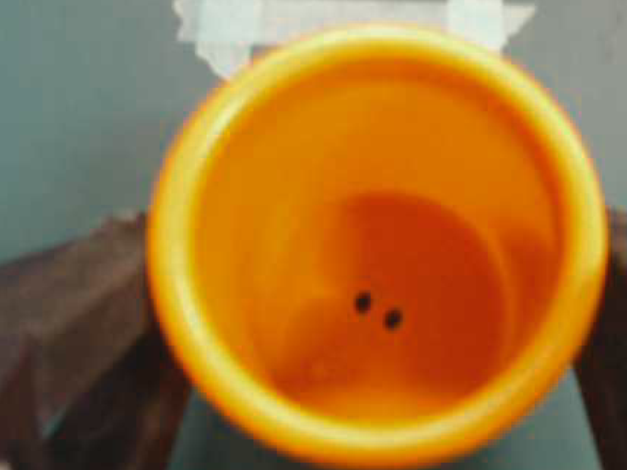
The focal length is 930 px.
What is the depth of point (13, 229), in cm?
16.7
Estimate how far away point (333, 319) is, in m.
0.155
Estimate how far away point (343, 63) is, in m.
0.127
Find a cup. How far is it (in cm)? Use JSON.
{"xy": [375, 236], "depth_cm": 15.5}
